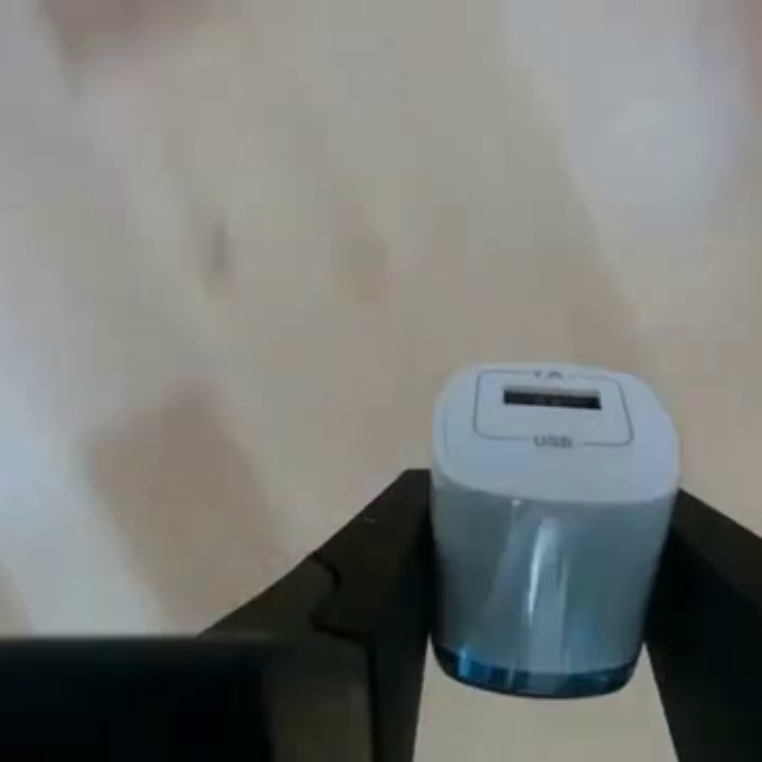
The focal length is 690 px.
Prompt: Measure the charger for me, longest side. Use m.
Response: ~0.04 m.

Prompt: For a two-finger grasp, how wide is the charger? Use m.
Response: ~0.03 m.

Prompt: The charger is how far from the camera? Use m.
Response: ~0.08 m.

